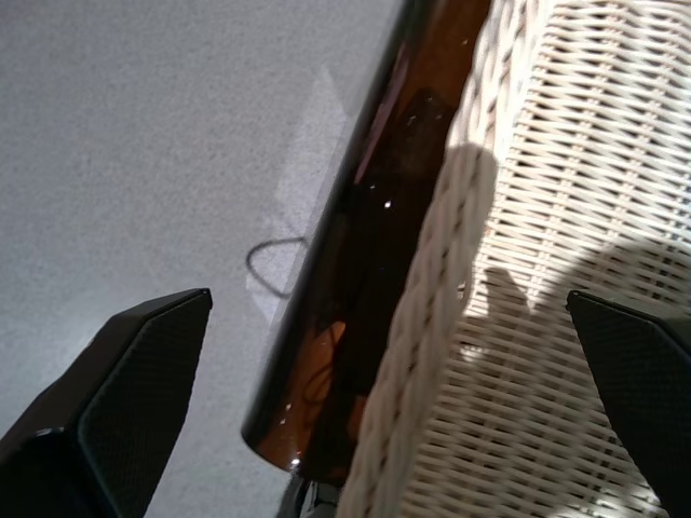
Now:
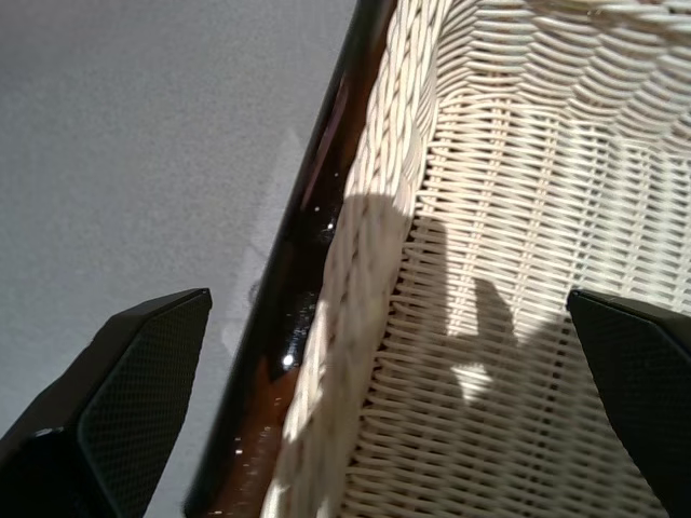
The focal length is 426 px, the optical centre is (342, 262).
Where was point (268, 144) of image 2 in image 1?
[298, 82]
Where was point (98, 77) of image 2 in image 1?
[118, 2]
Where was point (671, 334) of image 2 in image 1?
on the gripper
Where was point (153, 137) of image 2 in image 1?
[177, 70]
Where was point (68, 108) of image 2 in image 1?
[86, 35]
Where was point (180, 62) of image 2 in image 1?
out of view
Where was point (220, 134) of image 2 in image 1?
[248, 69]
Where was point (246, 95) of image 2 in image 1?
[277, 28]
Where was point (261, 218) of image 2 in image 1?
[289, 161]
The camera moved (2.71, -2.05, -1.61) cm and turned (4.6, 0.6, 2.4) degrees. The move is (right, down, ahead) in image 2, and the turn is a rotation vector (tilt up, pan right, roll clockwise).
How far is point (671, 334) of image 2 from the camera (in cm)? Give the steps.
Same point in image 1: it moves with the camera, so can't triangulate
Depth ≈ 7.3 cm
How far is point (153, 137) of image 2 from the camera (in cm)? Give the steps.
Same point in image 1: (177, 70)
Lens distortion: small
With the camera's turn undone = (177, 70) rotated by (-4.6, -0.6, -2.4) degrees = (170, 116)
Shift in y = 116 - 137 = -21 px
Pixels from centre = 116 - 262 = -146 px
Depth = (focal length * move down - pixels from centre * move ahead) / shift = (426 * (-2.05) - (-146) * (-1.61)) / (-21) = (-873.3 - 235.06) / (-21) = -1108.36 / (-21) = 52.8 cm
